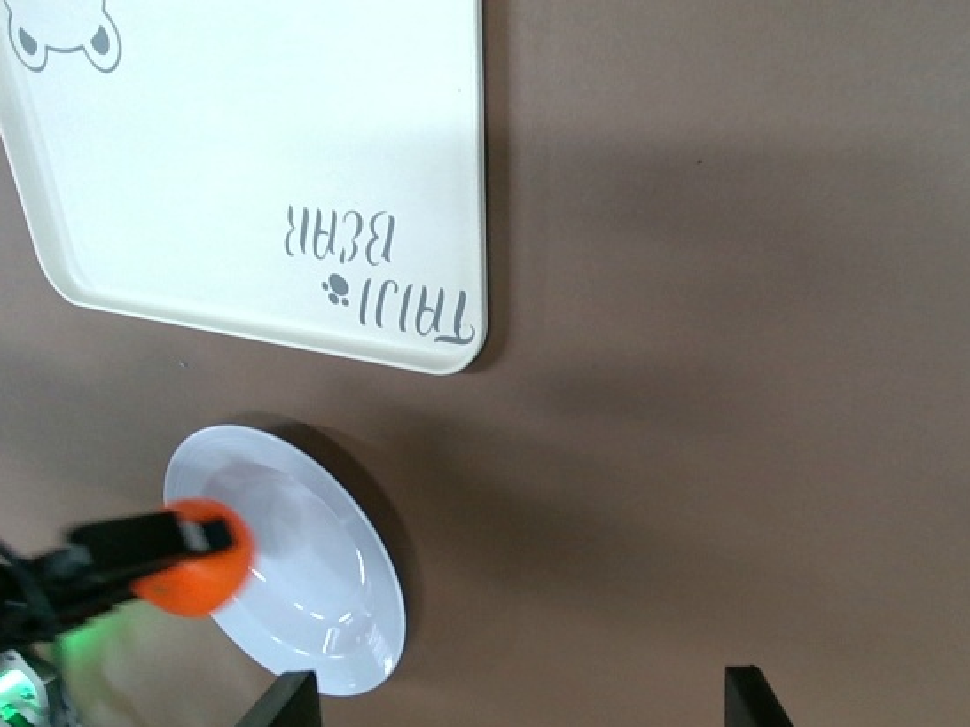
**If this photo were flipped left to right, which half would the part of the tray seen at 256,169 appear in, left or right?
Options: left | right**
right

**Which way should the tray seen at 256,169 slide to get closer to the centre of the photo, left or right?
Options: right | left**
right

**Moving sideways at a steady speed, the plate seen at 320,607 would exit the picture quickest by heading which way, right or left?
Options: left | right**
left

